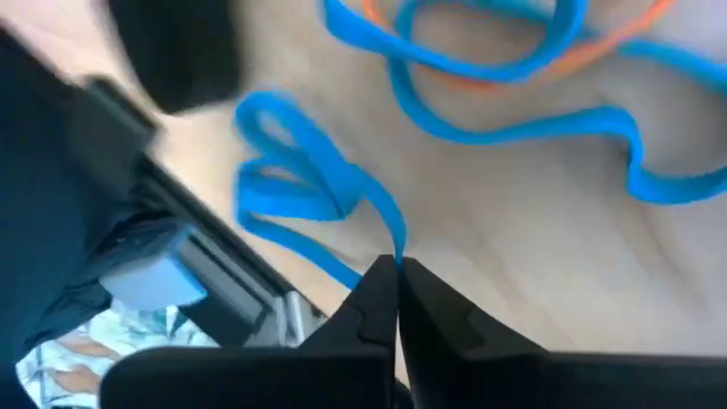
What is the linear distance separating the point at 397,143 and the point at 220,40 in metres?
0.048

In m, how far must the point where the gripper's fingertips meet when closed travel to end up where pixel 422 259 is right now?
0.010

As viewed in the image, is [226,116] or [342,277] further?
[342,277]

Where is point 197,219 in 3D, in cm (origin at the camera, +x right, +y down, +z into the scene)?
(-6.9, 0.6, 15.0)

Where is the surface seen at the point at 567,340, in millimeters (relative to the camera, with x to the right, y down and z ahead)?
(63, 42, 114)

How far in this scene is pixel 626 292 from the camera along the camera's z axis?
0.095 metres

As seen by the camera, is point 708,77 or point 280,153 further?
point 280,153

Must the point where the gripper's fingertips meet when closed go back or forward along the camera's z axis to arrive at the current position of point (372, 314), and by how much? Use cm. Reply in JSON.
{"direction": "back", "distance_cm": 4.0}

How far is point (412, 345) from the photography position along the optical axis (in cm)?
8.5

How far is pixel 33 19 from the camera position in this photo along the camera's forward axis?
11.4 centimetres

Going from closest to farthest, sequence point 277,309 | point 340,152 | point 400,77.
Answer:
point 400,77 < point 340,152 < point 277,309

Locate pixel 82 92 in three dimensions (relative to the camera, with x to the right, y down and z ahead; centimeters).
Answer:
(-9.3, -3.7, 12.0)

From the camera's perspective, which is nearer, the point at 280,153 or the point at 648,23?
the point at 648,23

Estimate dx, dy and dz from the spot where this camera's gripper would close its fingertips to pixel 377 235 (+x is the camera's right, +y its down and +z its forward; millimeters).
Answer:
(-7, -9, 8)

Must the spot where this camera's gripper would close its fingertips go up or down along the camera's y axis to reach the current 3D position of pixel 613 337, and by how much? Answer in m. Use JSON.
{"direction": "down", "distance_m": 0.020}

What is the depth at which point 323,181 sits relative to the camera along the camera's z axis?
0.110 meters

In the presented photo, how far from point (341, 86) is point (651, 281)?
3.54 inches

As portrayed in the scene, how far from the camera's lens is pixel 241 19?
3.45 inches

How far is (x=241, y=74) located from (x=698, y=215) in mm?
108

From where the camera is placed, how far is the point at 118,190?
0.146m

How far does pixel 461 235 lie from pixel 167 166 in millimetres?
107

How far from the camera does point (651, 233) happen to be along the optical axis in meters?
0.083

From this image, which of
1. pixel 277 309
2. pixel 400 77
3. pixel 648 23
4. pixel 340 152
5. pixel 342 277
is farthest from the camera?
pixel 277 309

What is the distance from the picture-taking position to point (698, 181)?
2.78 inches

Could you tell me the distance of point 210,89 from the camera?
88mm

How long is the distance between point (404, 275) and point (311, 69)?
0.181ft

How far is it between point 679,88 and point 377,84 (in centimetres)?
5.7
